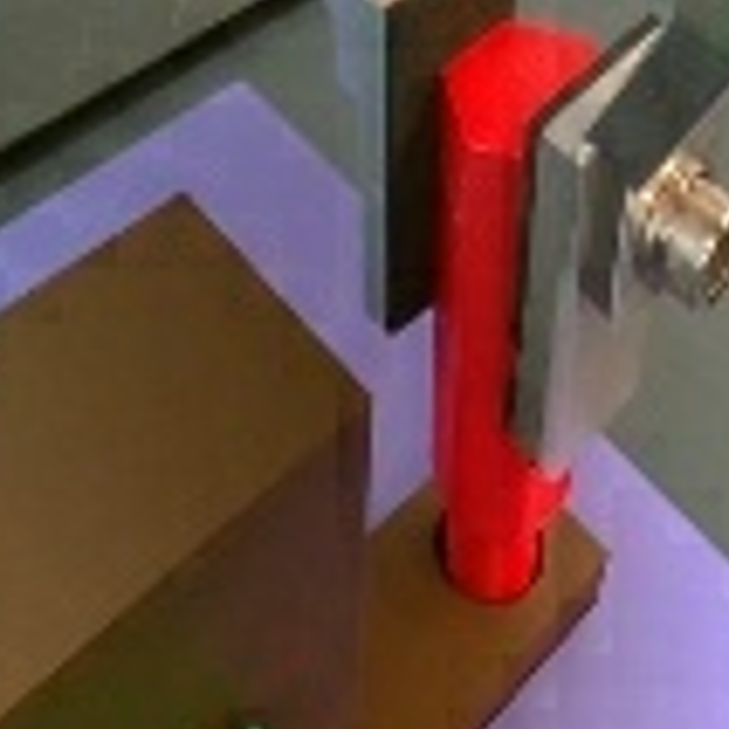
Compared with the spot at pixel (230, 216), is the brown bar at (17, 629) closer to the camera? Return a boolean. true
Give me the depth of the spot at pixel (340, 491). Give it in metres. 0.11
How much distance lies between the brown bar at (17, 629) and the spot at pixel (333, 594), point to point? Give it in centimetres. 4
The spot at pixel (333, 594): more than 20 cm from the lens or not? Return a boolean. false
